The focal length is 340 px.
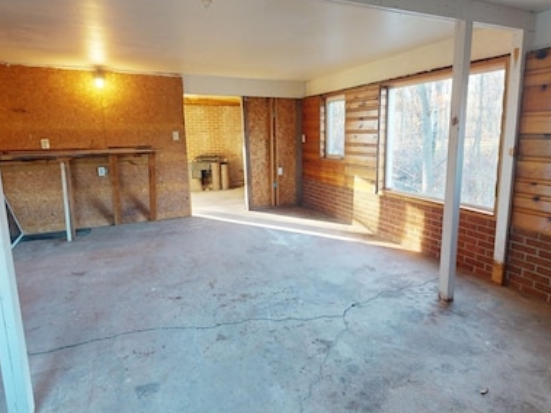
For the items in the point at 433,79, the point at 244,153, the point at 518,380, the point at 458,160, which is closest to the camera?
the point at 518,380

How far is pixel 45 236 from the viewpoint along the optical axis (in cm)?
482

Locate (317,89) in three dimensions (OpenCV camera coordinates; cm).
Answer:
(74, -202, 572)

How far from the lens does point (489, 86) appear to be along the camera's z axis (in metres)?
3.03

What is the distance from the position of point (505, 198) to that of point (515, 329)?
1.08 m

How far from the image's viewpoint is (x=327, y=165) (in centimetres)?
575

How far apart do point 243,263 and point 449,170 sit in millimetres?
2220

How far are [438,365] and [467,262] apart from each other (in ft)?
5.49

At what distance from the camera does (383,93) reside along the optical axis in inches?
169

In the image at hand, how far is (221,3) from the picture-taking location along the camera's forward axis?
2367 millimetres

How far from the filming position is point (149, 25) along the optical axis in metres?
2.87

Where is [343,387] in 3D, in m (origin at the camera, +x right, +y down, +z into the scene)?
(0.39, 0.99, 1.95)

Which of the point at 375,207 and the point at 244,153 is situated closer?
the point at 375,207

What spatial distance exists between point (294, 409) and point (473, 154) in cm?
278

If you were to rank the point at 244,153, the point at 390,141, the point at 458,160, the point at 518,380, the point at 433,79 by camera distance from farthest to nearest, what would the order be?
the point at 244,153 > the point at 390,141 > the point at 433,79 > the point at 458,160 > the point at 518,380

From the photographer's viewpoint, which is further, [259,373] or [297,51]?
[297,51]

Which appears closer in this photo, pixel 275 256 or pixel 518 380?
pixel 518 380

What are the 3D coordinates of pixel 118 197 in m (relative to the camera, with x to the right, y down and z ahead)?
(-2.36, -0.16, 5.26)

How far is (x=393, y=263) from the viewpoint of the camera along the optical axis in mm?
3613

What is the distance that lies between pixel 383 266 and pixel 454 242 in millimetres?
944

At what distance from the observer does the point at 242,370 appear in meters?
2.12

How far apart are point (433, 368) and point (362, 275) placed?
132 cm

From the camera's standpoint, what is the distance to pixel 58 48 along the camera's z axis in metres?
3.64
